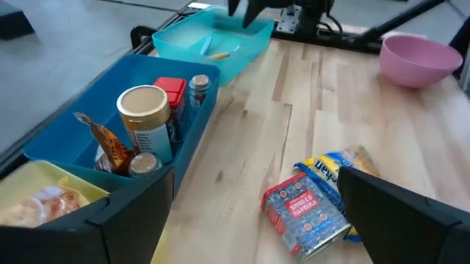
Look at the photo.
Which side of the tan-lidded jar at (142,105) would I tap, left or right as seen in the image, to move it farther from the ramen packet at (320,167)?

right

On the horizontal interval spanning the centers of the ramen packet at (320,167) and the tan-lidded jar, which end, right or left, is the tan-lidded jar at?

left

